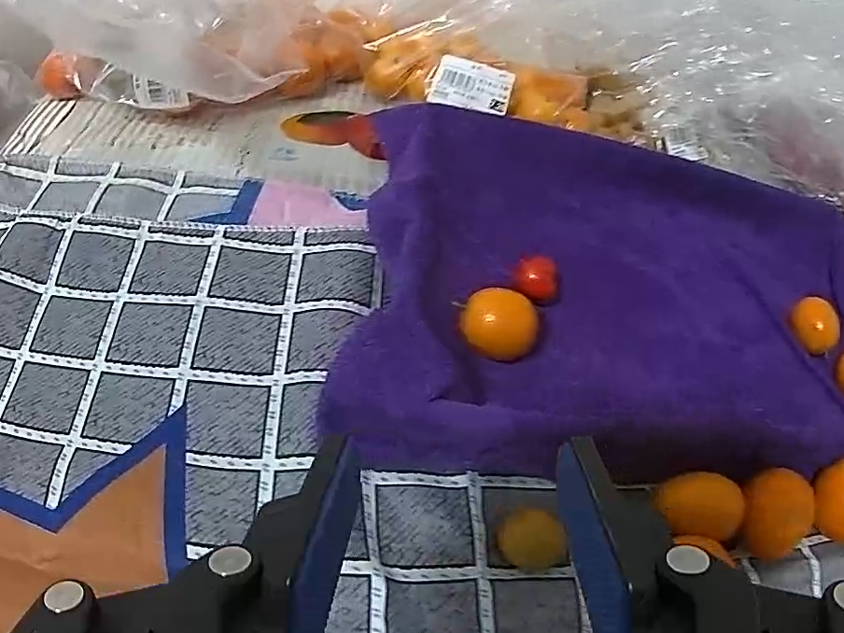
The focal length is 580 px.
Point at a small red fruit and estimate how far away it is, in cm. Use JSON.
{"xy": [537, 278], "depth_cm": 27.3}
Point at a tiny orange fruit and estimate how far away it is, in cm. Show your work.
Location: (500, 320)
Edge pixels: (462, 311), (537, 336)
Size in the image = √((537 - 462)² + (336 - 311)²) = 79 px
Real size ≈ 3.4 cm
Depth = focal length · real size / size in the image = 580 · 3.4 / 79 = 25.0 cm
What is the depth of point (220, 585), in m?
0.069
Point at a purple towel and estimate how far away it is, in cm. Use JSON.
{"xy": [671, 355], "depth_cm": 28.6}
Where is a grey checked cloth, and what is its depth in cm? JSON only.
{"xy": [44, 329], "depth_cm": 21.9}
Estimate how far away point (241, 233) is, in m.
0.279
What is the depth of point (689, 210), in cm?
36.7
